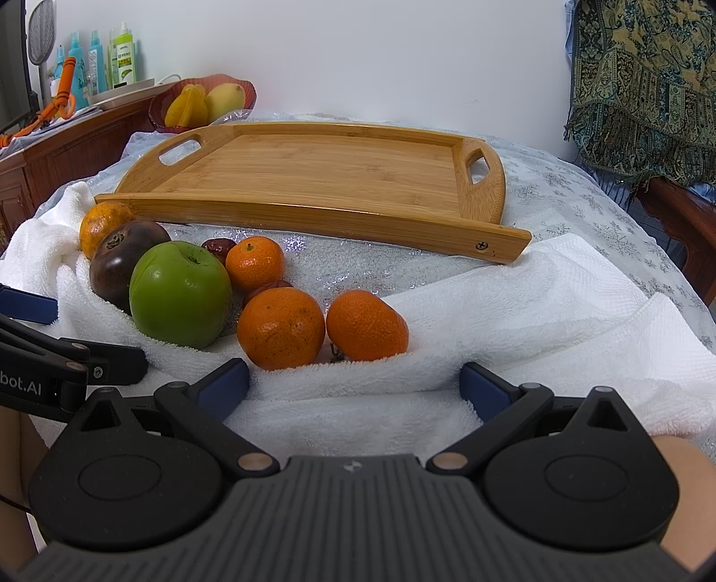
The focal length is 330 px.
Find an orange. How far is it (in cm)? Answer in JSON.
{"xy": [282, 326], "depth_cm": 14.4}
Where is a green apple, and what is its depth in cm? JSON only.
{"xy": [180, 285], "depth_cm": 14.3}
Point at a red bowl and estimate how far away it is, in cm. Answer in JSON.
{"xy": [160, 104], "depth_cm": 51.8}
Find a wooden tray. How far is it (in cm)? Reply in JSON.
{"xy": [347, 180], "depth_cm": 29.2}
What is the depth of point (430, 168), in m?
0.33
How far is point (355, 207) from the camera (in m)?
0.21
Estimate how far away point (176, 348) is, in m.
0.15
